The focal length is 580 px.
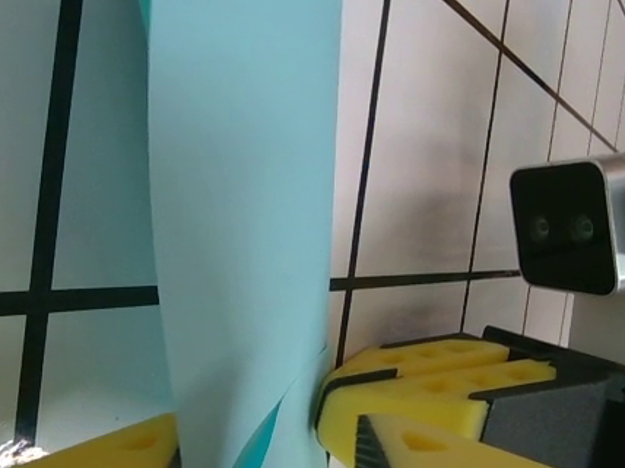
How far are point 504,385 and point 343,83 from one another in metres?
0.09

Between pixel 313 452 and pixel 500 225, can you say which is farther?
pixel 500 225

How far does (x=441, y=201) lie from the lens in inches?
8.78

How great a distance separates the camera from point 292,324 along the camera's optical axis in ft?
0.48

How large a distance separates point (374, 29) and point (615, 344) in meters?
0.12

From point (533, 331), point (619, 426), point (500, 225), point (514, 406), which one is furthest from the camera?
point (533, 331)

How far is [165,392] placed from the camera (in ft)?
0.40

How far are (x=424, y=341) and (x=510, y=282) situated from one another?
13.0cm

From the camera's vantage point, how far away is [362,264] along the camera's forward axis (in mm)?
180

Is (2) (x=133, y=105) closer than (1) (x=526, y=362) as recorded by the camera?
Yes

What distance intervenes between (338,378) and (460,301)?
10.9 centimetres

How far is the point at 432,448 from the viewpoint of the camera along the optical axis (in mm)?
78

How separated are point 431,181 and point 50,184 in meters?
0.15

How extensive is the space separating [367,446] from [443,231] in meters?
0.15

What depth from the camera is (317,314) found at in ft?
0.53

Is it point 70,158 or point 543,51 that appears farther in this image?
point 543,51

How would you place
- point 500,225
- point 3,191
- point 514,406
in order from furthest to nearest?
1. point 500,225
2. point 514,406
3. point 3,191

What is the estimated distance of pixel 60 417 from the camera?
100 mm

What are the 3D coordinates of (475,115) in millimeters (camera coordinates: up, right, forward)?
(48, 66, 239)

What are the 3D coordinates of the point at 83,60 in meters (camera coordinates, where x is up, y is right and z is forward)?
(0.029, -0.039, 0.095)

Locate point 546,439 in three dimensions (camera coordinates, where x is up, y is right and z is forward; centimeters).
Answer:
(-5.0, 5.7, 14.5)

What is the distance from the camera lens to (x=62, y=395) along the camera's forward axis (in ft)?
0.33

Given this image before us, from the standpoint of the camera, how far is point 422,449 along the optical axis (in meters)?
0.08
